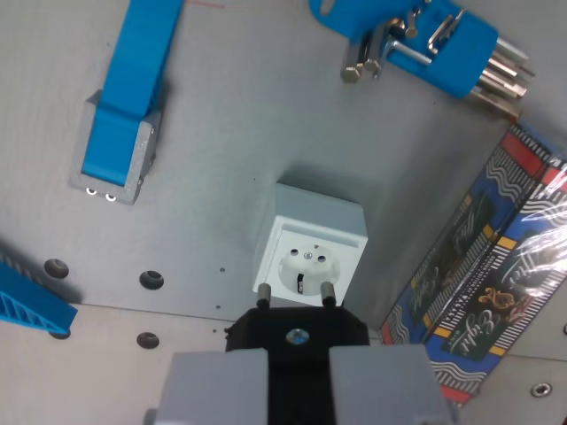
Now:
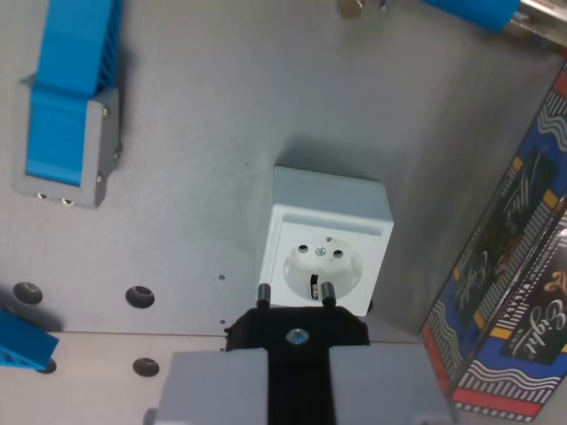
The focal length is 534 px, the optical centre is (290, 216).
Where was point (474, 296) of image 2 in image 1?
[425, 302]
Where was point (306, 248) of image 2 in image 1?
[296, 252]
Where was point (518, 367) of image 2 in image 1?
[454, 361]
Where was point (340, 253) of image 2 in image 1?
[323, 258]
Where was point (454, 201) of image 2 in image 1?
[417, 225]
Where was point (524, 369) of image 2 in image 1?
[459, 363]
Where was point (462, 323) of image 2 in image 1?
[414, 323]
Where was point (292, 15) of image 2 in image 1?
[304, 69]
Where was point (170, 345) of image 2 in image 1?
[171, 323]
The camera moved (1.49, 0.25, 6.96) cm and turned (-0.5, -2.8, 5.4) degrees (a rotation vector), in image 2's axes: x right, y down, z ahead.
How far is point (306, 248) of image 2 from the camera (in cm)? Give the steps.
In image 1: (296, 252)
Lens distortion: small
Corrected for the turn = (296, 252) rotated by (0.5, 2.8, -5.4) degrees = (325, 245)
Shift in x = 325 − 306 = 19 px
Pixels from centre = 325 − 290 = 35 px
Depth = (focal length × move right − pixels from centre × move ahead) ÷ shift = (534 × 1.49 − 35 × 6.96) ÷ 19 = (795.66 − 243.6) ÷ 19 = 552.06 ÷ 19 = 29.1 cm
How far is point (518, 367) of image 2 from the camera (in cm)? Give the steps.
In image 1: (454, 361)
Lens distortion: small
Corrected for the turn = (454, 361) rotated by (0.5, 2.8, -5.4) degrees = (496, 341)
Shift in y = 341 − 367 = -26 px
Pixels from centre = 341 − 216 = 125 px
Depth = (focal length × move down − pixels from centre × move ahead) ÷ shift = (534 × 0.25 − 125 × 6.96) ÷ (-26) = (133.5 − 870) ÷ (-26) = -736.5 ÷ (-26) = 28.3 cm
